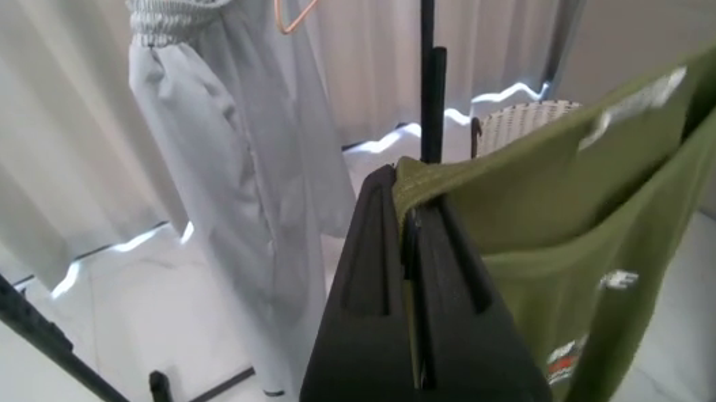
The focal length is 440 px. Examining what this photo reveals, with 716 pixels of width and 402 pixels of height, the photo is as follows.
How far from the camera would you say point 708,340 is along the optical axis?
105.8 cm

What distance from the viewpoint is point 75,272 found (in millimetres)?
1350

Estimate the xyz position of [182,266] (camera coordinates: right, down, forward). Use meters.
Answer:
(-0.539, 0.203, 1.352)

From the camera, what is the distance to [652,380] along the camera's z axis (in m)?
1.006

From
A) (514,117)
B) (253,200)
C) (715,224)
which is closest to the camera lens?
(253,200)

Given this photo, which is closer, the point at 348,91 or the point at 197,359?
the point at 197,359

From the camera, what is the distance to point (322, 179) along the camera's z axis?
2.876 ft

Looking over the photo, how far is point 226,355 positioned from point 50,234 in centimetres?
63.9

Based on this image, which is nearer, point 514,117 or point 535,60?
point 514,117

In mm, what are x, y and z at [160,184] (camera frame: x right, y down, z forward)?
(-595, -51, 1321)

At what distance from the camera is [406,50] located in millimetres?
1504

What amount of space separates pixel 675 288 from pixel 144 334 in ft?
4.727

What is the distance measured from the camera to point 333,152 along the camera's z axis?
0.869m

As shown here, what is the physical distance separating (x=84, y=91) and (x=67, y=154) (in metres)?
0.189

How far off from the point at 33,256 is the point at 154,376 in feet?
1.694

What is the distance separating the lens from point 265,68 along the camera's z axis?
59.1 cm

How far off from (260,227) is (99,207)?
987 mm

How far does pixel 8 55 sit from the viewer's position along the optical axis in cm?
95.4

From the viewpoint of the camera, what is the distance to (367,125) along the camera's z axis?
5.347 feet

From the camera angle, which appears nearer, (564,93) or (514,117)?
(514,117)

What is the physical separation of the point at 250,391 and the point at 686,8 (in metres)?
1.541

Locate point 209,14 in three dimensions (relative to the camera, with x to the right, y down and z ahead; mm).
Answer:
(-148, -187, 431)

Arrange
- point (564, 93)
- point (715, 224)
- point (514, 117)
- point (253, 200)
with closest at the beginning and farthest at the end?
1. point (253, 200)
2. point (514, 117)
3. point (715, 224)
4. point (564, 93)
